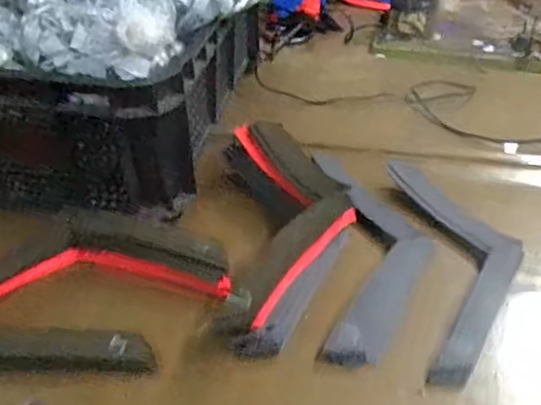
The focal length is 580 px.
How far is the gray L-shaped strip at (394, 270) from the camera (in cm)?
69.6
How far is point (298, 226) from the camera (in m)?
0.634
